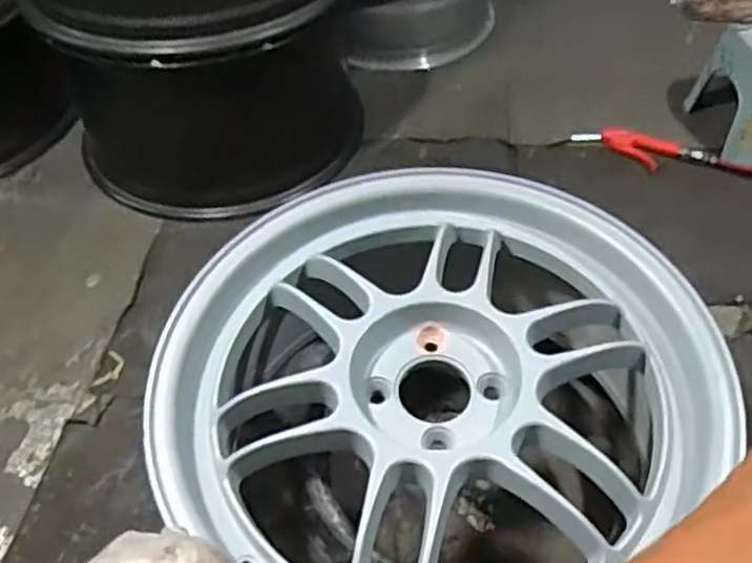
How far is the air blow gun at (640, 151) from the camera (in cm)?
125.5
